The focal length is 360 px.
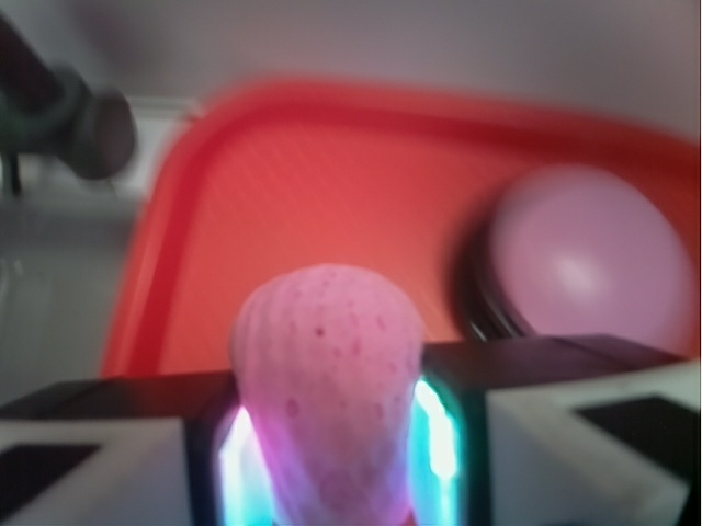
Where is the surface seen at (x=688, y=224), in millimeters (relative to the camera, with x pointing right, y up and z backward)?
(189, 24, -173)

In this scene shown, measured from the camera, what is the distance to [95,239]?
0.601ft

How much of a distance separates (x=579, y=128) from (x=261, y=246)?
6.59 inches

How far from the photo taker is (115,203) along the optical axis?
0.616 ft

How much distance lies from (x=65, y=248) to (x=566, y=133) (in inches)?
10.34

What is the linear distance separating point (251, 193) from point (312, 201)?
30 millimetres

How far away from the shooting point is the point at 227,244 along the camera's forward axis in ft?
0.57

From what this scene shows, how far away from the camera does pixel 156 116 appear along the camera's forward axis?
7.81 inches

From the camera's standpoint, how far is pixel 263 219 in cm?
17.8

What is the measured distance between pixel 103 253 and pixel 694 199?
0.32 m

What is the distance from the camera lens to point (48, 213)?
0.19 metres

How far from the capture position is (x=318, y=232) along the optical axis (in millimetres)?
177

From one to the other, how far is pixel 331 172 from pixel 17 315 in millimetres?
180

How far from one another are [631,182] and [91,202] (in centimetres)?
28.9

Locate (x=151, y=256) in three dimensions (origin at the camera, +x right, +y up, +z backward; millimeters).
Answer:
(-77, 5, -152)

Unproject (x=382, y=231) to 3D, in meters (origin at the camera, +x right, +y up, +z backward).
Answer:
(0.024, 0.018, -0.176)

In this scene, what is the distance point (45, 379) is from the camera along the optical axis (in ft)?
0.55

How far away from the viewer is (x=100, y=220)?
0.609 ft
